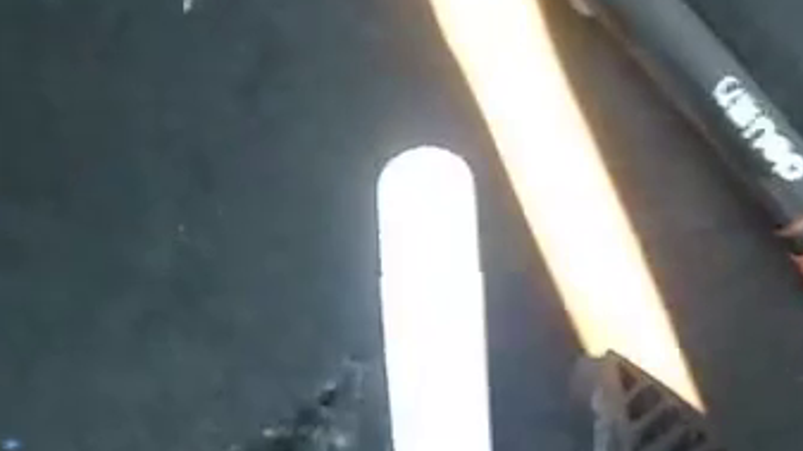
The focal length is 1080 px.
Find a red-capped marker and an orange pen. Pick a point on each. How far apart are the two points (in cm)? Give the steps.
Red-capped marker: at (680, 58), depth: about 12.9 cm
Orange pen: at (525, 141), depth: about 12.9 cm
Gap across the image: about 2.1 cm
Depth gap = 12.9 - 12.9 = 0.0 cm
Straight-line distance = sqrt(gap across the image^2 + depth gap^2) = sqrt(2.1^2 + 0.0^2) = 2.1 cm
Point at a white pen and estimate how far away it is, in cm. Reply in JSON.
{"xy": [437, 297], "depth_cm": 12.3}
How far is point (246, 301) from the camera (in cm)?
13.8
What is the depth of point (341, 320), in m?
0.139
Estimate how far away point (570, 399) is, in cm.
14.4
